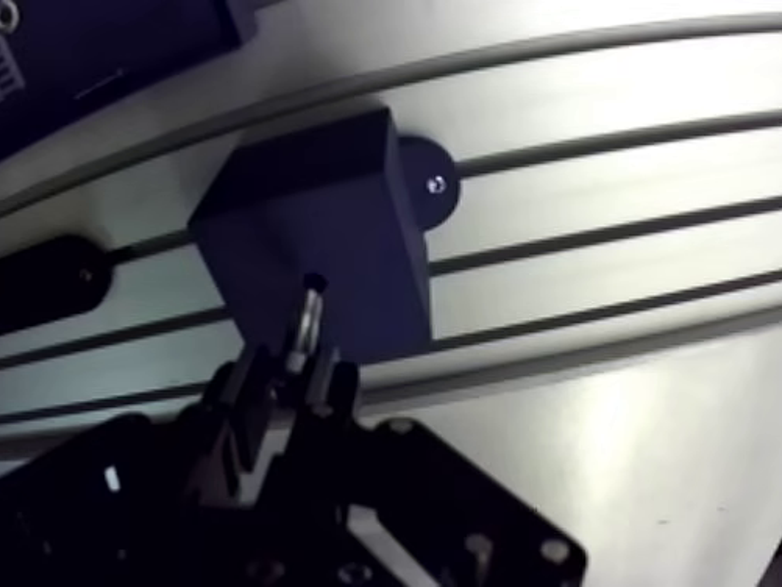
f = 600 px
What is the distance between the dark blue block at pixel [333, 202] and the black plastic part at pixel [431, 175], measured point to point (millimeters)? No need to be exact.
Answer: It comes to 70 millimeters.
